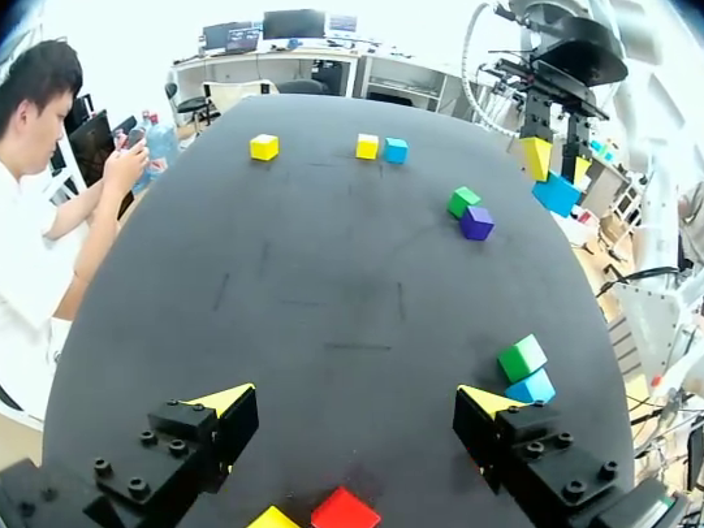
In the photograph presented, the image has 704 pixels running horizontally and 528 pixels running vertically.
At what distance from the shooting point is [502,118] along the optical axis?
1863 millimetres

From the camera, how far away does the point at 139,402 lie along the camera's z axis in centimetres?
15.0

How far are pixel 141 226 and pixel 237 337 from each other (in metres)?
0.22

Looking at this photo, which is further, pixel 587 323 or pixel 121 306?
pixel 587 323

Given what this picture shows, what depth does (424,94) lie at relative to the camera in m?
2.21

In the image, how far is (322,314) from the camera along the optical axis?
0.23 meters

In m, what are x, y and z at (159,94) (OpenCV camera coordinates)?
(-1.436, -1.328, 1.384)

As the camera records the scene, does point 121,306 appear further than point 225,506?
Yes

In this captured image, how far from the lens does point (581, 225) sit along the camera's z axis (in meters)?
1.59

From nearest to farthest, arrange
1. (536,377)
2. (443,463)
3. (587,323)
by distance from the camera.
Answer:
(443,463) < (536,377) < (587,323)

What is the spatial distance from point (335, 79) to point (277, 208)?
229.0 cm

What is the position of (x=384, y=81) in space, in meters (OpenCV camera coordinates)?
(0.317, -1.863, 2.317)

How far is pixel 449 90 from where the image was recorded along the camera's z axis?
7.362ft

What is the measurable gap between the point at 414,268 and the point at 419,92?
2605mm

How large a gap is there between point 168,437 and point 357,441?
0.482 feet

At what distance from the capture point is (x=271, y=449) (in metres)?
0.15

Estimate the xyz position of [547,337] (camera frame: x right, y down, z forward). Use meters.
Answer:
(0.218, 0.076, 0.241)

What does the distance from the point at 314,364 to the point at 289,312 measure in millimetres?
51

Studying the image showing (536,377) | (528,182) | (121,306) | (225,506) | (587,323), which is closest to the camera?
(225,506)

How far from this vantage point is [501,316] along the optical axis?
25.2cm

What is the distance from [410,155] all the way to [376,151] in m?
0.06

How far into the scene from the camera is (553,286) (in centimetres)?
29.3

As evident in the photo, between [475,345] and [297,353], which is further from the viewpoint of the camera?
[475,345]
